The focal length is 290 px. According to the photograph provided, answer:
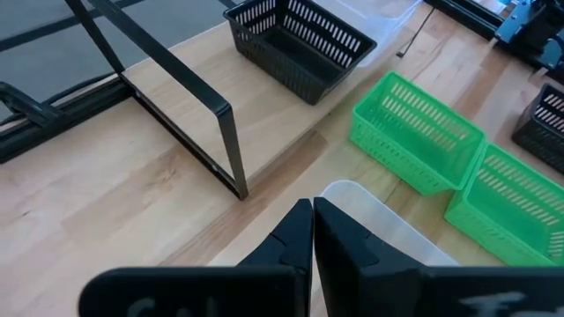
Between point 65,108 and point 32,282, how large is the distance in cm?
18.3

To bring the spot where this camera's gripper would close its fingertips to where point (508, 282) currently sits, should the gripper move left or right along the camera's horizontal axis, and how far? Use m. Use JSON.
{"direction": "right", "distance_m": 0.018}

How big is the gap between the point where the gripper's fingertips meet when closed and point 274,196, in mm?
224

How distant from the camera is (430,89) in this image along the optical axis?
482 millimetres

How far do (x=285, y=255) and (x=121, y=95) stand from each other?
37.2 centimetres

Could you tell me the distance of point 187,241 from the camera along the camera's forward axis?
0.290 metres

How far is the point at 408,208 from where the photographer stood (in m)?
0.356

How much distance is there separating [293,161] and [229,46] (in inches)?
6.97

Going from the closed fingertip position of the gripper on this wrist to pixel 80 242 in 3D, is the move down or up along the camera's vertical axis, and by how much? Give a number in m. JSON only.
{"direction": "down", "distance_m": 0.059}

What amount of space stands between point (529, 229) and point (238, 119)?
15.76 inches

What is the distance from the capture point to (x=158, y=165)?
325 millimetres

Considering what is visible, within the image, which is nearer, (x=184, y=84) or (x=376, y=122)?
(x=184, y=84)

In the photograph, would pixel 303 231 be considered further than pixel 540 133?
No

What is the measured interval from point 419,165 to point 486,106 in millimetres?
266

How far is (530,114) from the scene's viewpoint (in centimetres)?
41.6

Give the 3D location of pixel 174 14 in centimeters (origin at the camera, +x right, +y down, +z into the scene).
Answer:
(-66.9, -88.8, 170.9)

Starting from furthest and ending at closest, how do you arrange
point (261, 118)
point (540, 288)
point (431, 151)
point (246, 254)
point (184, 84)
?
point (431, 151), point (261, 118), point (246, 254), point (184, 84), point (540, 288)

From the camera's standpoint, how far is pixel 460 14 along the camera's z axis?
60.7 centimetres

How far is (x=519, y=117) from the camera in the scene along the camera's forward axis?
1.593 feet

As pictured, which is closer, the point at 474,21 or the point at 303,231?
the point at 303,231

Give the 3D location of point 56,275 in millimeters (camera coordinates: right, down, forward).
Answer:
(-206, 103, 255)

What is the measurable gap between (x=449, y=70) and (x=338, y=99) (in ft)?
0.949

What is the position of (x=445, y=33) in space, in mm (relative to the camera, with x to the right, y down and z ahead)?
(329, -261, 579)

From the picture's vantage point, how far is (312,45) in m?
0.403

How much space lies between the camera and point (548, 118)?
0.469 metres

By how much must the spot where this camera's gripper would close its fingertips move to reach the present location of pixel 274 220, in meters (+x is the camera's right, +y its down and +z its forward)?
(-0.022, 0.047, 0.208)

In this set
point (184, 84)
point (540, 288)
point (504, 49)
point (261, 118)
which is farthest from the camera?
point (504, 49)
